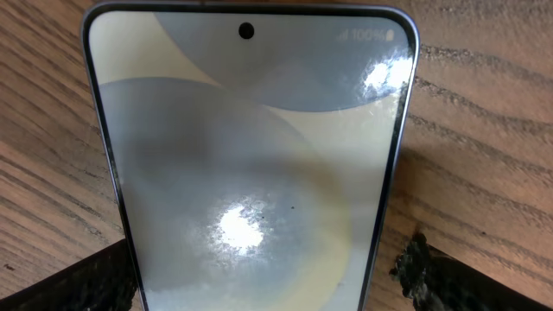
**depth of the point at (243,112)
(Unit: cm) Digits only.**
7.1

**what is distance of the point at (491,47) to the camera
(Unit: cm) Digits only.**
7.0

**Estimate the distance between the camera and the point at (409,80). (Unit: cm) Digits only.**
6.8

